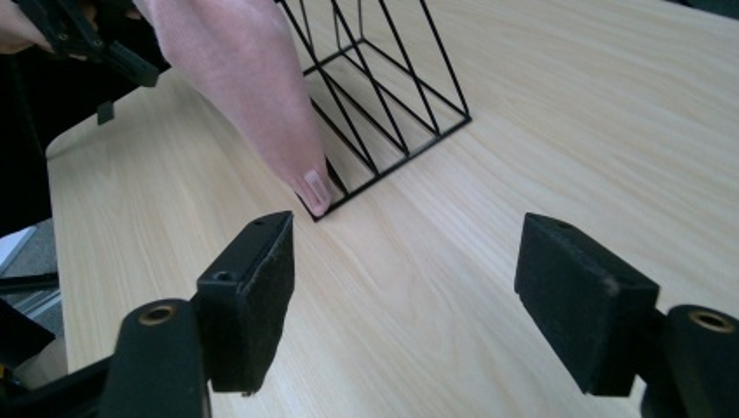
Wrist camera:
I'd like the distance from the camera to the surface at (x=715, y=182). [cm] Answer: 24.7
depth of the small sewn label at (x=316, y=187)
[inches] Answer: 11.3
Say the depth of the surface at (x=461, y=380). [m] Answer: 0.220
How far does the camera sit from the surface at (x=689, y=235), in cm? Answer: 23.3
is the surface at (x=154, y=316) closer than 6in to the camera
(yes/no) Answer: Yes
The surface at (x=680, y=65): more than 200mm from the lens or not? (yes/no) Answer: Yes
